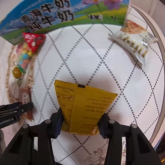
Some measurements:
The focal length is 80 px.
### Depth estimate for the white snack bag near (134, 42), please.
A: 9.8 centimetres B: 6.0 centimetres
A

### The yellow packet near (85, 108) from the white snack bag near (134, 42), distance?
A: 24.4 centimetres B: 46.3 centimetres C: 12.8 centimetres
C

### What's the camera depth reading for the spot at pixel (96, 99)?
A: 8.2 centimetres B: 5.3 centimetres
A

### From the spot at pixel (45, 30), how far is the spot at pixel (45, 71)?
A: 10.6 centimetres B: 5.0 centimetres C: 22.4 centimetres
A

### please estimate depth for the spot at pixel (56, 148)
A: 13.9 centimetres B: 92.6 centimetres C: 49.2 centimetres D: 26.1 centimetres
A

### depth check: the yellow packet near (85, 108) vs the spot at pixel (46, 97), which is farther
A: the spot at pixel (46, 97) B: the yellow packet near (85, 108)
A

